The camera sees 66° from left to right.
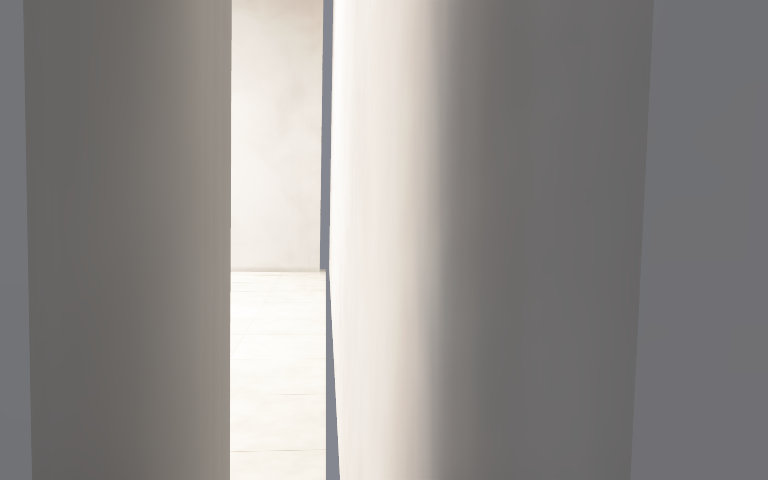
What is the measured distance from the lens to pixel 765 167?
0.237ft

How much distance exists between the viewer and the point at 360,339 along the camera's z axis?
0.61m

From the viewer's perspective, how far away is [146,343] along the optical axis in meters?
0.14

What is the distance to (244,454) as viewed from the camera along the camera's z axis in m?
1.34

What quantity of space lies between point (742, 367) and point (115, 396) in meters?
0.11

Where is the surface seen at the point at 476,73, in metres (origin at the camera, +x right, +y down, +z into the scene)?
(0.024, -0.043, 0.152)

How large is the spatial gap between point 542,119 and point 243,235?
15.502 ft

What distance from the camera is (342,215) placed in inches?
52.37

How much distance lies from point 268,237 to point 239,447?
341.8 centimetres

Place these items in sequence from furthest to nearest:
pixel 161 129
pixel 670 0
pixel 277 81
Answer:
pixel 277 81 > pixel 161 129 > pixel 670 0

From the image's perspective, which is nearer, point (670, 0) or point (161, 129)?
point (670, 0)

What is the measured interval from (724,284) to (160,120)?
13.0 centimetres

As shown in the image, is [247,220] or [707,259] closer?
[707,259]

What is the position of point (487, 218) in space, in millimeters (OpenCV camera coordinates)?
(24, -5, 139)

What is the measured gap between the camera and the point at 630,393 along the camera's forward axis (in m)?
0.07

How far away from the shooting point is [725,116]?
71 mm

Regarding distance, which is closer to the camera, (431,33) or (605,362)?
(605,362)

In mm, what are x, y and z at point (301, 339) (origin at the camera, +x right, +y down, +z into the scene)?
(-345, 416, 2461)

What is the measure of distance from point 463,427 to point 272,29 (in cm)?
484.1

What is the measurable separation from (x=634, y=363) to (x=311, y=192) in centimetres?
470.3

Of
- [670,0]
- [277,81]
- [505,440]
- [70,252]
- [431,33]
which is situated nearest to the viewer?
[670,0]

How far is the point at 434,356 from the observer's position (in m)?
0.20

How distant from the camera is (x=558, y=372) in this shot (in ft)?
0.32
